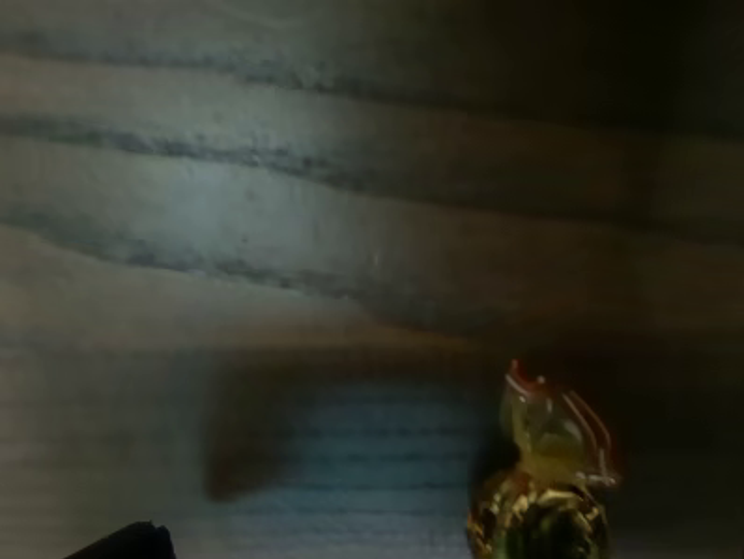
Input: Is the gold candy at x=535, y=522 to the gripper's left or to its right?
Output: Right for the gold candy at x=535, y=522.
